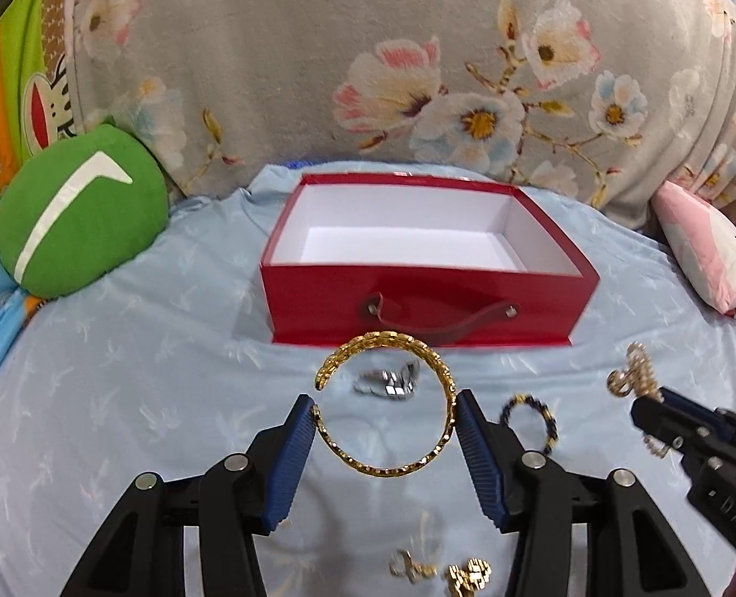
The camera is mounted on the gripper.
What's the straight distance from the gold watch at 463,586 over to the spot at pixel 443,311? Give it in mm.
224 millimetres.
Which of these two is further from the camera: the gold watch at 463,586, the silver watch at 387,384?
The silver watch.
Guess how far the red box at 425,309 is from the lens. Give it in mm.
281 millimetres.
